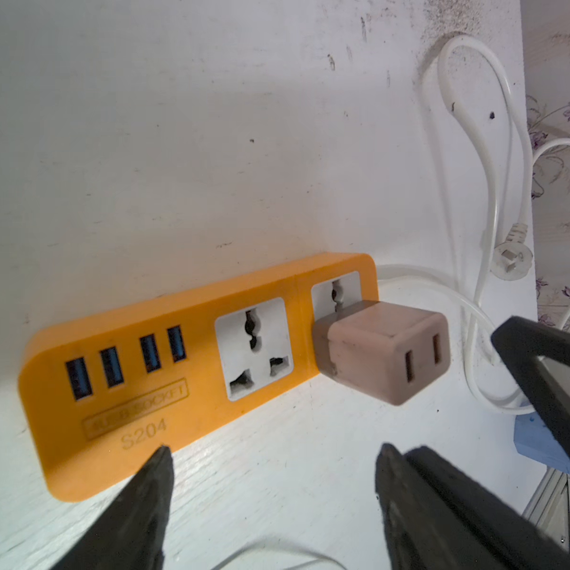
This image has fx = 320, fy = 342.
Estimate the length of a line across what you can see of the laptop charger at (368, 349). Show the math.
Physical size ≈ 5.8 cm
Edge pixels: (313, 340), (449, 364)
Apparent size = √((449 − 313)² + (364 − 340)²) = 138 px
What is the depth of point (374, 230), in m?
0.217
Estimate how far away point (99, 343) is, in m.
0.103
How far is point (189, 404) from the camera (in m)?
0.120
